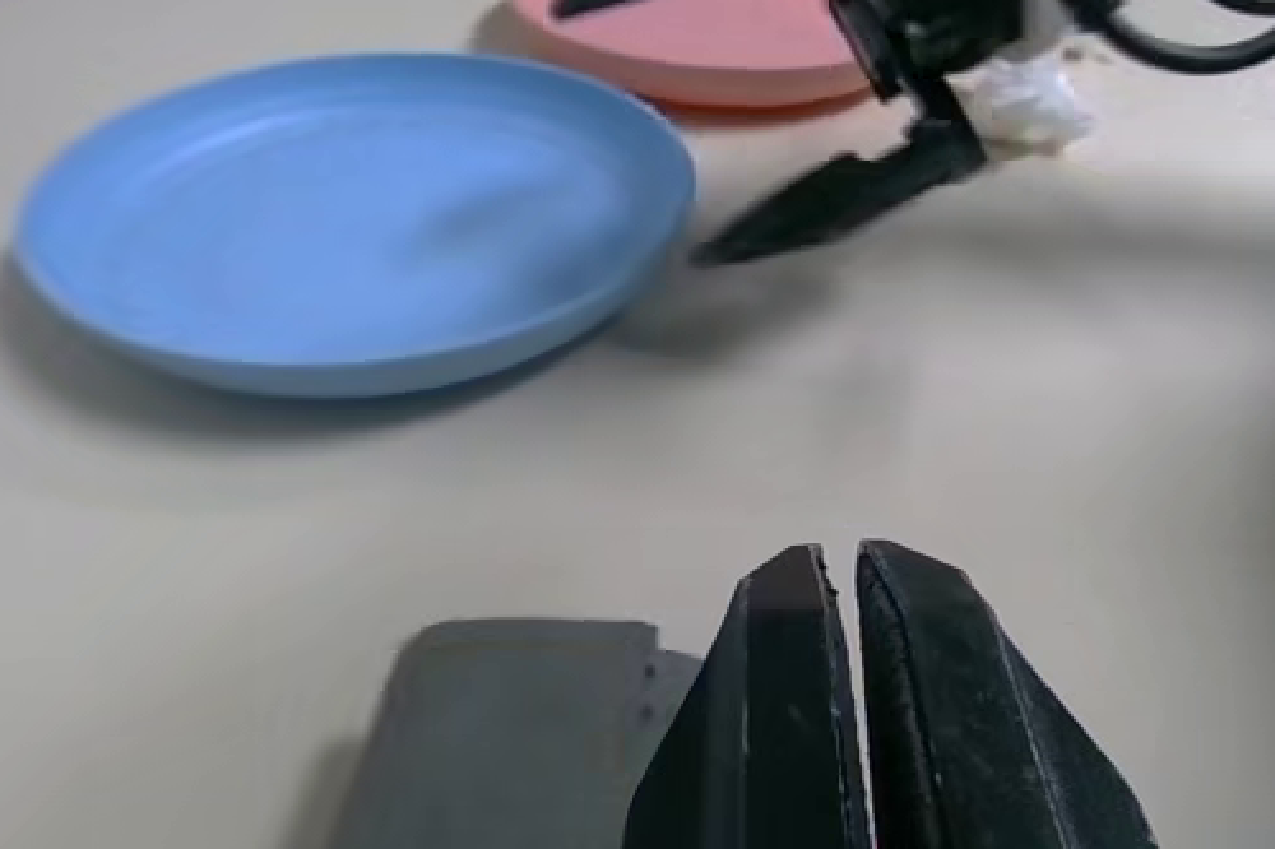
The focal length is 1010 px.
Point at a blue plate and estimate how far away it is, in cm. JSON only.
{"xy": [365, 225], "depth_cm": 32.6}
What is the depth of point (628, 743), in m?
0.16
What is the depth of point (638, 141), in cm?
34.7
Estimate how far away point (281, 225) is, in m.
0.32
